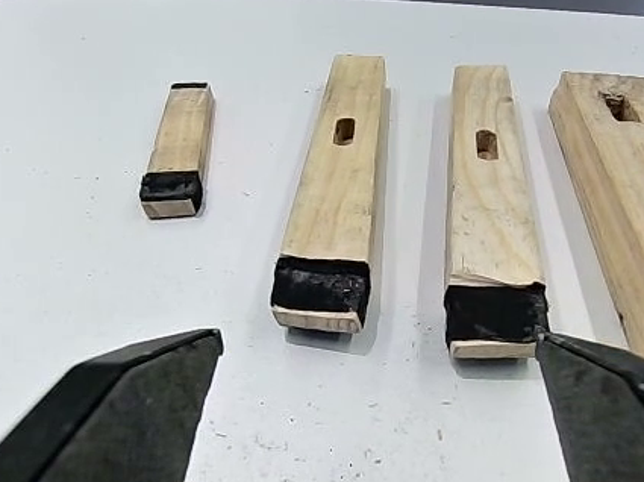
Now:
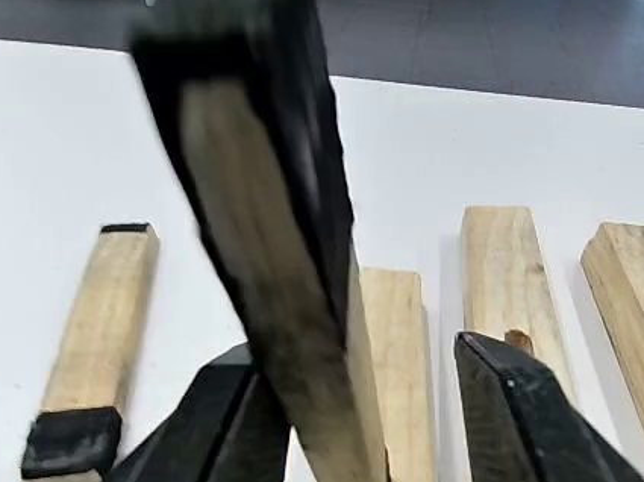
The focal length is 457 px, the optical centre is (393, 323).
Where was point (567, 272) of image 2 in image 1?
[535, 113]
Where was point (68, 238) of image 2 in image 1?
[146, 98]
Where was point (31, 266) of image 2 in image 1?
[121, 112]
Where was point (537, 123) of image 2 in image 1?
[524, 24]
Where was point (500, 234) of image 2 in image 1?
[479, 79]
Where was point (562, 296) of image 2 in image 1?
[529, 129]
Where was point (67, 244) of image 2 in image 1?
[145, 101]
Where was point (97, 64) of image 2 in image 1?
out of view
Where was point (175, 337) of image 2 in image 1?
[232, 150]
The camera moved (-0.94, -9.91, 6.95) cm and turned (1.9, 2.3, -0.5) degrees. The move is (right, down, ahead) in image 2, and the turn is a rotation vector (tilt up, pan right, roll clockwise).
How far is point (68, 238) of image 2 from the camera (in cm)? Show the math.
Match in image 1: (146, 98)
Lens distortion: small
Corrected for the turn = (146, 98) rotated by (-1.9, -2.3, 0.5) degrees = (128, 109)
Shift in y = 109 - 238 = -129 px
Pixels from centre = 109 - 323 = -214 px
Depth = (focal length * move down - pixels from centre * move ahead) / shift = (457 * (-9.91) - (-214) * 6.95) / (-129) = (-4528.87 - (-1487.3)) / (-129) = -3041.57 / (-129) = 23.6 cm
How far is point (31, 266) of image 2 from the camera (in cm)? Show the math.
Match in image 1: (121, 112)
Lens distortion: small
Corrected for the turn = (121, 112) rotated by (-1.9, -2.3, 0.5) degrees = (102, 123)
Shift in y = 123 - 266 = -143 px
Pixels from centre = 123 - 323 = -200 px
Depth = (focal length * move down - pixels from centre * move ahead) / shift = (457 * (-9.91) - (-200) * 6.95) / (-143) = (-4528.87 - (-1390)) / (-143) = -3138.87 / (-143) = 22.0 cm
